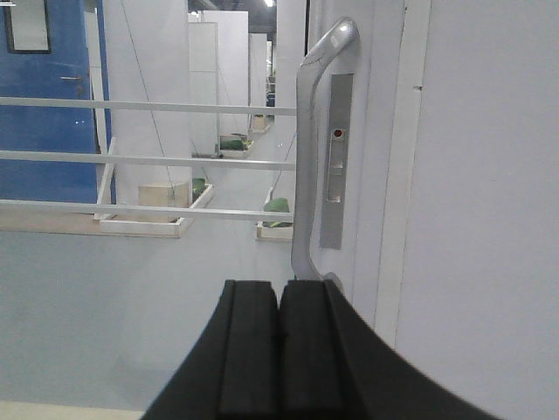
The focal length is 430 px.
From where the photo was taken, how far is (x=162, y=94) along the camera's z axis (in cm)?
54.1

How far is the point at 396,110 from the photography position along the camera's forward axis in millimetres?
504

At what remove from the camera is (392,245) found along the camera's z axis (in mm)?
550

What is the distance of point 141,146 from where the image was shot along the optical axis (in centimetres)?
53.8

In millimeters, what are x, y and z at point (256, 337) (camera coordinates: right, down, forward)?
(-5, 30, 91)

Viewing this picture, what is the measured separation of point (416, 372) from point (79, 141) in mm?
546

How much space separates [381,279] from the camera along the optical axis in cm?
56.3

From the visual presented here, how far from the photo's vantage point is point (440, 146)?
20.42 inches

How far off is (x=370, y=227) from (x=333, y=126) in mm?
136

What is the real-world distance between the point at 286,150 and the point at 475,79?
230 millimetres

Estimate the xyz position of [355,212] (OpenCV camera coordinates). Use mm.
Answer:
(93, 23, 532)

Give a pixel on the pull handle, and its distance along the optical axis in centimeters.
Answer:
[306,157], 47.1 centimeters

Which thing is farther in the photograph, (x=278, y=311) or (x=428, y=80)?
(x=428, y=80)

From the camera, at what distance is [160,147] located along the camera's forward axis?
1.760ft

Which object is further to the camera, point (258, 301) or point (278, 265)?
point (278, 265)

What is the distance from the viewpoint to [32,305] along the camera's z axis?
2.064ft

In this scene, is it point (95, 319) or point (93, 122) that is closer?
point (93, 122)

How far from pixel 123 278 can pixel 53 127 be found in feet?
0.715
